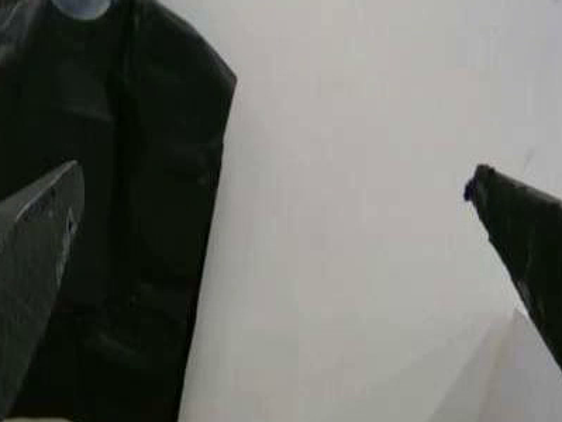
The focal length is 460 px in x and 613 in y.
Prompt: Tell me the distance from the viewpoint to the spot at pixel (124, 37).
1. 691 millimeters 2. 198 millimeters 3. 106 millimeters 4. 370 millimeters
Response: 4. 370 millimeters

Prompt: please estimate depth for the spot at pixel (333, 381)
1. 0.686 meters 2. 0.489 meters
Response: 2. 0.489 meters

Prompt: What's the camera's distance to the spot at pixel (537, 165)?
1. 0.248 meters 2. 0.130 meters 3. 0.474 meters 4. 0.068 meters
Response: 3. 0.474 meters

